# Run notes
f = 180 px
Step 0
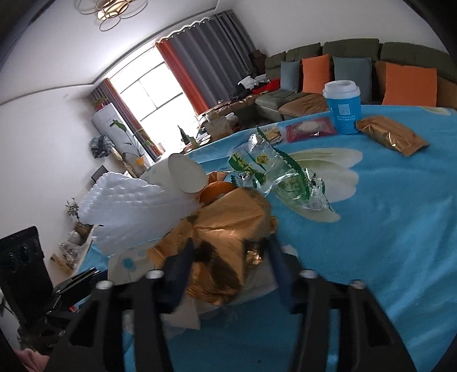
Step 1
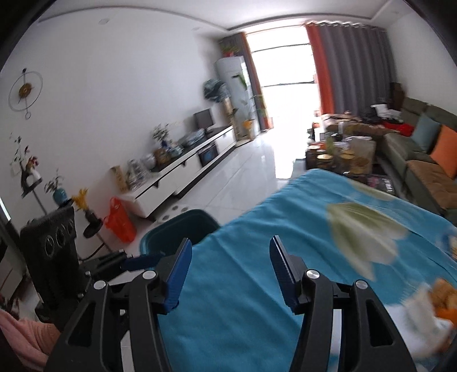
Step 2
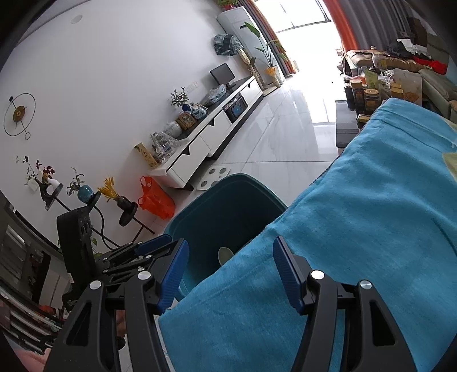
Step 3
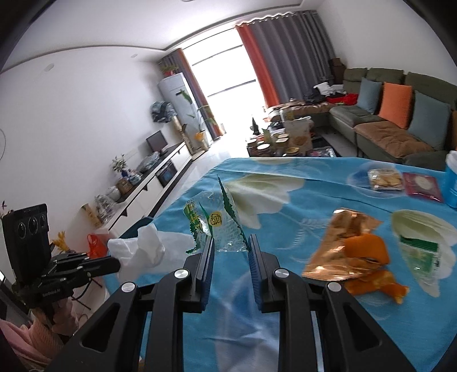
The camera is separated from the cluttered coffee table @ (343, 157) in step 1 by 80.8 centimeters.
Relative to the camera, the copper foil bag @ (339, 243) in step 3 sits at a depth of 16.5 centimeters.
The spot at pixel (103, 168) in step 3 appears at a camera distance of 171.3 centimeters.
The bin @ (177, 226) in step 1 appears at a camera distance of 46.1 centimeters.
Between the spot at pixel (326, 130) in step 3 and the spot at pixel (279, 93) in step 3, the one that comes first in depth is the spot at pixel (326, 130) in step 3.
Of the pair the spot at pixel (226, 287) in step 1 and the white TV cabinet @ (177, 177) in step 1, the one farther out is the white TV cabinet @ (177, 177) in step 1.
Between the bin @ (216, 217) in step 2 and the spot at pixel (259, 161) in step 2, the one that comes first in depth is the bin @ (216, 217) in step 2.
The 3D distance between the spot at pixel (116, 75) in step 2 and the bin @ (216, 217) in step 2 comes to 189.6 centimeters.
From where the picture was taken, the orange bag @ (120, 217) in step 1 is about 140.6 centimeters away.
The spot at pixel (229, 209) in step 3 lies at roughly 13.4 centimeters from the camera.
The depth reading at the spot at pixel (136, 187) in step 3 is 182.6 centimeters.
